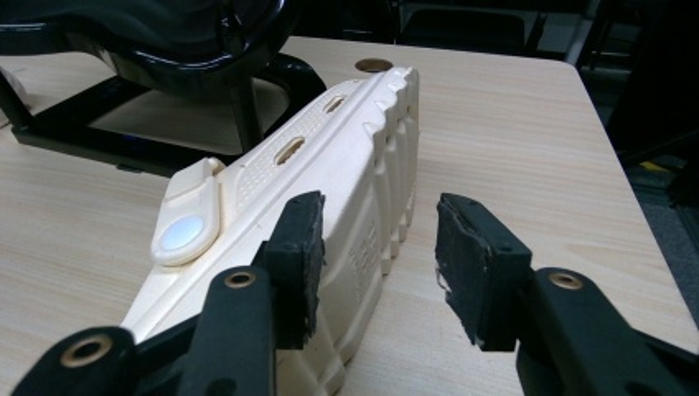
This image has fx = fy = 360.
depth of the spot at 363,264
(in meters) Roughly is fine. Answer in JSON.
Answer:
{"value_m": 0.15}
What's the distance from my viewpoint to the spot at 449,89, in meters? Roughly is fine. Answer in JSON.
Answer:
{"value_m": 0.41}
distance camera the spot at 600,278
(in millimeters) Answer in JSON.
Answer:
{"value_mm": 217}
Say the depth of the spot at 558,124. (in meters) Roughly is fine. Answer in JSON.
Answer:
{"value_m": 0.35}
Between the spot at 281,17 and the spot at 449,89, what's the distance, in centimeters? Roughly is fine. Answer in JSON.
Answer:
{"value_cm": 25}
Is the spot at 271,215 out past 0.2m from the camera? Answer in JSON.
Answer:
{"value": false}
